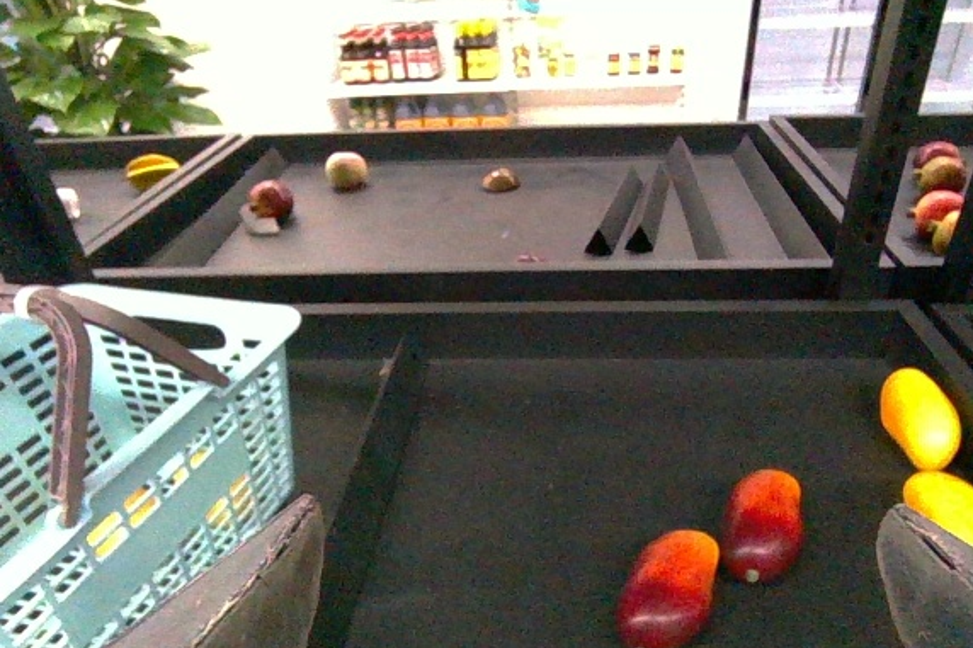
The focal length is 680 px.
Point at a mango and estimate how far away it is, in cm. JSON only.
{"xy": [921, 417], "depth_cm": 66.6}
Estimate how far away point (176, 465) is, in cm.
46.2
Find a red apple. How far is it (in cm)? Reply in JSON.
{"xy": [269, 199], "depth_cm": 126.6}
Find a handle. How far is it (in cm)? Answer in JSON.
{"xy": [65, 315], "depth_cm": 35.0}
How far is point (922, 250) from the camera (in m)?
1.080
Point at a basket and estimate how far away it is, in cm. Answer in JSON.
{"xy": [187, 468], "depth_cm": 46.9}
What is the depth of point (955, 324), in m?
0.783
